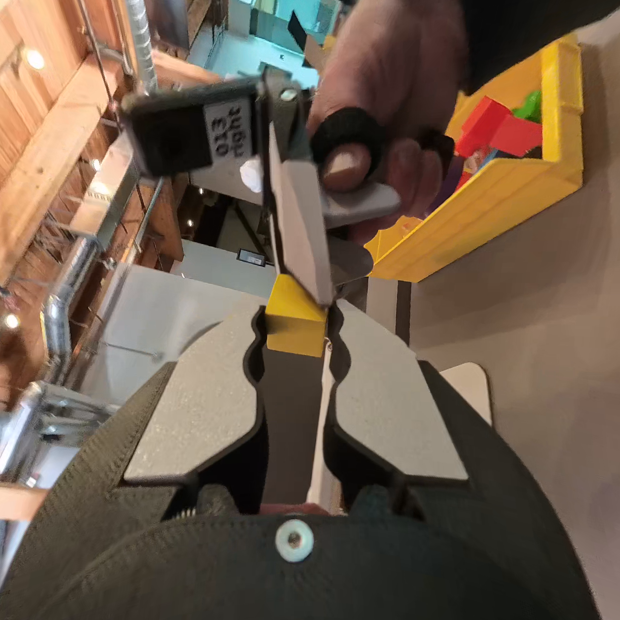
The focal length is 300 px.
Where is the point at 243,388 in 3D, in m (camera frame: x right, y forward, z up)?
(-0.018, 0.080, -0.021)

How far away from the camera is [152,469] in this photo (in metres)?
0.060

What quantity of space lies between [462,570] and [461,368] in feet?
1.247

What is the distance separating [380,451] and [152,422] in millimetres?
54

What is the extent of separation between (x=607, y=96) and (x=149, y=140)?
1.312ft

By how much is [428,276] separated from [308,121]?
395 millimetres

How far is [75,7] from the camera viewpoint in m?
3.331

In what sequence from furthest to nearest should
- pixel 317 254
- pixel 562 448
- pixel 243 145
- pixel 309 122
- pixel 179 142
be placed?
pixel 562 448, pixel 243 145, pixel 179 142, pixel 309 122, pixel 317 254

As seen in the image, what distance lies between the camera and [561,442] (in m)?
0.257

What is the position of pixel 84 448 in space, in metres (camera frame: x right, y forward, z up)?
(-0.050, 0.063, -0.031)

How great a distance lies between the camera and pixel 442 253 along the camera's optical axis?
438mm

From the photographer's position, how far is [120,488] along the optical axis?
0.056m

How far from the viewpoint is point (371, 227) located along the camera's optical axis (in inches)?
7.84

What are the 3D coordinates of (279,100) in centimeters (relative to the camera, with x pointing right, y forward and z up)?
(-1.5, 14.1, 9.3)

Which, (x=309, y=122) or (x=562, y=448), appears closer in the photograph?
(x=309, y=122)

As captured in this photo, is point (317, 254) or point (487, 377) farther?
point (487, 377)

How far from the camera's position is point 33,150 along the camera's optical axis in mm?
3029

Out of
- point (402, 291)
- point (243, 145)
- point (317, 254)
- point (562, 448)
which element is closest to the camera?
point (317, 254)

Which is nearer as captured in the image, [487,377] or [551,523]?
[551,523]

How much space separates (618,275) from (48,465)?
4.497 m

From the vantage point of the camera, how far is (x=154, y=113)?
0.178m

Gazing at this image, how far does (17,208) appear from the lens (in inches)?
109.05

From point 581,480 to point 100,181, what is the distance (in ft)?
14.128
